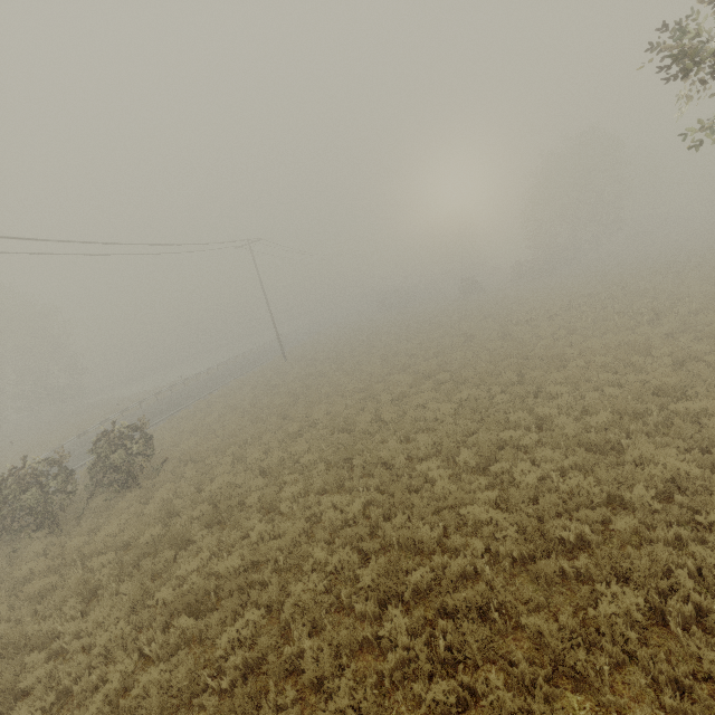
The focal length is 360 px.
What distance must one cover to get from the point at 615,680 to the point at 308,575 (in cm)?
521

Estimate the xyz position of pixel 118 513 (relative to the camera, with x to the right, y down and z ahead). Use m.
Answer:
(-8.31, 5.43, 12.46)

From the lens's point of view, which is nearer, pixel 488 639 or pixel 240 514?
pixel 488 639

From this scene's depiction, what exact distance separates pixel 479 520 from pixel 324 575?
3396 millimetres

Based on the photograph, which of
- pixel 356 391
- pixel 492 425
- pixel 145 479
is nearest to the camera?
pixel 492 425

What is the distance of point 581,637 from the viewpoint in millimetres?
4789

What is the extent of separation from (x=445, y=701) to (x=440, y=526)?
10.7 ft

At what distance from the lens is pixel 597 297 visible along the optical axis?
2322 cm

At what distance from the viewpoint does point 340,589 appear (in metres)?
7.02

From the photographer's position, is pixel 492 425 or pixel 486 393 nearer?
pixel 492 425

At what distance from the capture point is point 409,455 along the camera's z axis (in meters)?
11.0

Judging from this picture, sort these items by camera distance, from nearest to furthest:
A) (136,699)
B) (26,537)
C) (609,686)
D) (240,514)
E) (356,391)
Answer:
(609,686), (136,699), (240,514), (26,537), (356,391)

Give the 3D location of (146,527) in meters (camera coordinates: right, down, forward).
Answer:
(-6.40, 5.18, 10.86)

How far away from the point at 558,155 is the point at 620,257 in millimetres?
13631

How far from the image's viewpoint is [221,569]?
789 centimetres

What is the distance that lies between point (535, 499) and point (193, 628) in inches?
293

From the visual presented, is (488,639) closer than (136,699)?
Yes

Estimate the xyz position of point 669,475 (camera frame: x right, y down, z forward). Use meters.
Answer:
(6.10, 2.30, 6.98)

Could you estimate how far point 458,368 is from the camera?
731 inches
